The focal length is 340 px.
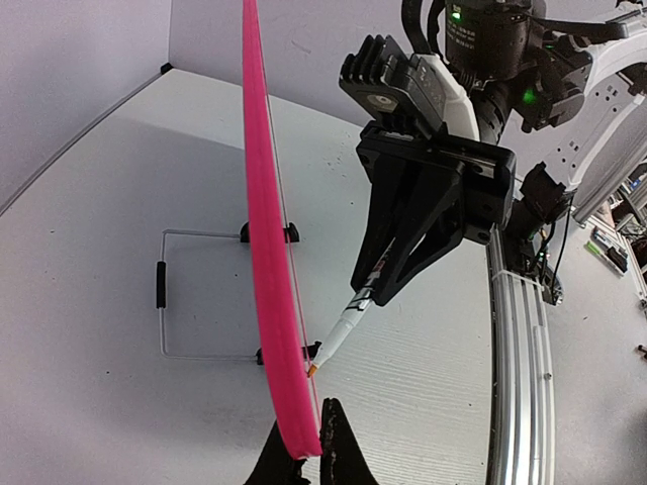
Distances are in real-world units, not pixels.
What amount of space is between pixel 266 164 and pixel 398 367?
1.186 ft

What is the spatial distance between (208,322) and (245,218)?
155 mm

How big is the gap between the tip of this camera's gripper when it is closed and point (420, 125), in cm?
13.0

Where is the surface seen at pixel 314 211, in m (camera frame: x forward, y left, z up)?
(0.488, 0.000, 0.035)

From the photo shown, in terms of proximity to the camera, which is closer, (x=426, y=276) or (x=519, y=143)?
(x=426, y=276)

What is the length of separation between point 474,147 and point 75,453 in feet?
1.340

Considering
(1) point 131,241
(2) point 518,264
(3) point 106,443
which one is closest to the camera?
(3) point 106,443

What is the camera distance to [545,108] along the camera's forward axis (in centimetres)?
21.6

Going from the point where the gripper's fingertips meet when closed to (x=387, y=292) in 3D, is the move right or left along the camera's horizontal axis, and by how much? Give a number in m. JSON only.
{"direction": "right", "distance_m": 0.040}

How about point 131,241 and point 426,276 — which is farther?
point 426,276

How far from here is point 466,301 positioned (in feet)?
1.489

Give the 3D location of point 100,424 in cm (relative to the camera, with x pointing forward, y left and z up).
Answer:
(25.0, 20.4, -18.0)

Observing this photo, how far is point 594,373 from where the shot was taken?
41.4 centimetres

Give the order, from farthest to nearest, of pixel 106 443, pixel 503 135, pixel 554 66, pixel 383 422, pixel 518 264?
pixel 503 135 → pixel 518 264 → pixel 383 422 → pixel 106 443 → pixel 554 66

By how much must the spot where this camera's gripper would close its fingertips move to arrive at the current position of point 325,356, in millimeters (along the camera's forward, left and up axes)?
(84, -5, -13)

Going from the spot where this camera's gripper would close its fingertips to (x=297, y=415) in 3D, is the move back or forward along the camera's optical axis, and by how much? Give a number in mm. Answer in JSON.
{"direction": "back", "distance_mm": 39}

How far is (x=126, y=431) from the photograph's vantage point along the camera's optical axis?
0.837 feet

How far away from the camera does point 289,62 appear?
2.091 ft

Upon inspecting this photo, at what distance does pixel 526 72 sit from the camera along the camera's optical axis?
0.211m

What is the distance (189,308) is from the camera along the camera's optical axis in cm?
35.3

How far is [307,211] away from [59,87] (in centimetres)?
45.3

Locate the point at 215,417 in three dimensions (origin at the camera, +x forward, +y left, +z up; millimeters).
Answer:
(289, 95, -174)

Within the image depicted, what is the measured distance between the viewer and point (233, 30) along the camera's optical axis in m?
0.610

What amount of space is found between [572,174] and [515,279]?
192mm

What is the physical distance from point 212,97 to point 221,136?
13.5 centimetres

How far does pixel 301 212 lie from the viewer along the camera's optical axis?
48.2cm

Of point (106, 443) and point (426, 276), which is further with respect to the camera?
point (426, 276)
